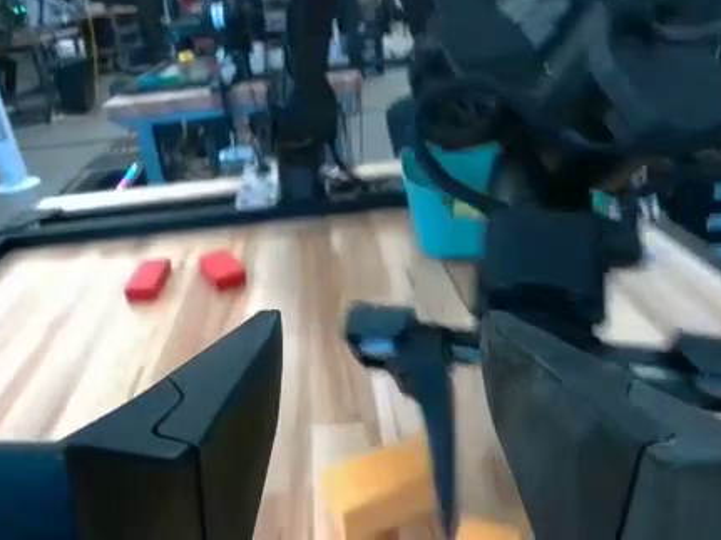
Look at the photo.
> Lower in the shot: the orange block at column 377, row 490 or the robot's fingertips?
The orange block at column 377, row 490.
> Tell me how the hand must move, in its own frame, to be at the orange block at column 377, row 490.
Right 0.9 cm, then down 15.1 cm, then forward 11.4 cm.
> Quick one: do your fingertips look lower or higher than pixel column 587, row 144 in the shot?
Lower.
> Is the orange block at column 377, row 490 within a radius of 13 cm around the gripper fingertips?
Nope.
